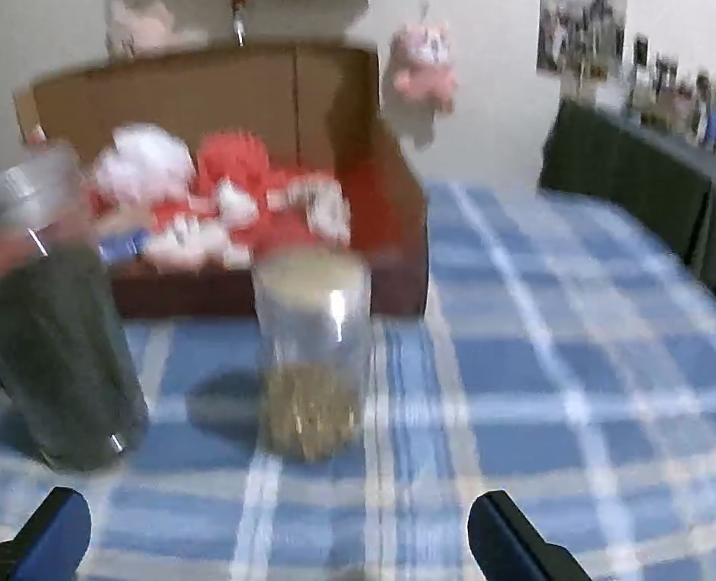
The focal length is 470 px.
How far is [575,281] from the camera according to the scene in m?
0.335

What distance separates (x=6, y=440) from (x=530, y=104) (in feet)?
4.639

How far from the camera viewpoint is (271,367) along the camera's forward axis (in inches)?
6.36

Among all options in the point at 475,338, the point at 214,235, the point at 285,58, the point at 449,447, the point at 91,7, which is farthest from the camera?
the point at 91,7

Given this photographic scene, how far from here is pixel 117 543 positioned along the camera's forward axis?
143mm

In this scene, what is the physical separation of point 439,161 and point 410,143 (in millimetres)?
101

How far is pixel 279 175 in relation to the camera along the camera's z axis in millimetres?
462

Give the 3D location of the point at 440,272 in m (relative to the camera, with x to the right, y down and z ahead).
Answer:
(0.057, -0.013, 0.326)

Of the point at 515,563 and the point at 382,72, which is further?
the point at 382,72

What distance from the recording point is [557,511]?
170 mm

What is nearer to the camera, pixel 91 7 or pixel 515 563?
pixel 515 563

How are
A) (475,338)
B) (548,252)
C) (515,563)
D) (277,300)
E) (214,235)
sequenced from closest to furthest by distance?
(515,563) → (277,300) → (475,338) → (214,235) → (548,252)

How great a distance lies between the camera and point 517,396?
0.747 ft

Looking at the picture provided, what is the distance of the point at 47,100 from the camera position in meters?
0.390

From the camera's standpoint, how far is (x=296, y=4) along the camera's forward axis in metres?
1.083

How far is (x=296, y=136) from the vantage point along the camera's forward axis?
453 mm

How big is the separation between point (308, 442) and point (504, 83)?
1.305 metres

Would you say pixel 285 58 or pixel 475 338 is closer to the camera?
pixel 475 338

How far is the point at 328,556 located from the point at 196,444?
3.09 inches

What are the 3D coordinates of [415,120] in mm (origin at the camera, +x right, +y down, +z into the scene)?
(174, -481, 1275)

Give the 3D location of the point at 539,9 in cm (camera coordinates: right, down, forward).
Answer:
(53.7, -79.8, 108.7)

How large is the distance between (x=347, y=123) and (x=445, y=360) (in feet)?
0.948

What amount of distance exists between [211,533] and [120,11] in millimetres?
1376
